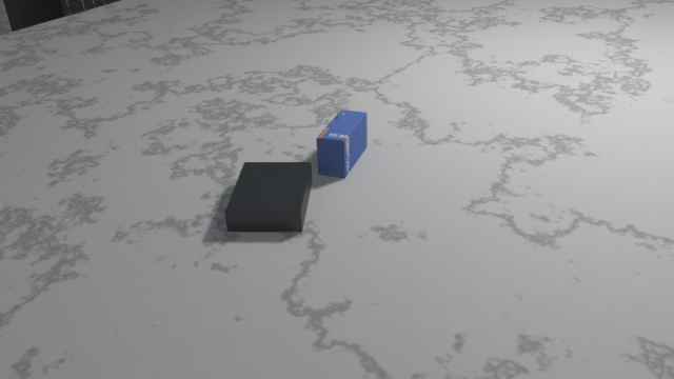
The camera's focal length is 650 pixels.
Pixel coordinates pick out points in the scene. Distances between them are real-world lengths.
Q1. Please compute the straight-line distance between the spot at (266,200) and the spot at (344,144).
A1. approx. 8.5 centimetres

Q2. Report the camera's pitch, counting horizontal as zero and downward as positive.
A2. approx. 30 degrees

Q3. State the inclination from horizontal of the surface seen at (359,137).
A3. approx. 90 degrees

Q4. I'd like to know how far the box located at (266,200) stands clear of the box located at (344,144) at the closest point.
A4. approx. 1.2 centimetres

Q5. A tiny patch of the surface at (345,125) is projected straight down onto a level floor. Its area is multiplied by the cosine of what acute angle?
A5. approx. 1 degree

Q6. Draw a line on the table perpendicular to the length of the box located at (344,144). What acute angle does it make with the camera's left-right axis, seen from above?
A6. approx. 21 degrees

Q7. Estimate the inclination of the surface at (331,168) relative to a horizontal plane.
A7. approx. 90 degrees

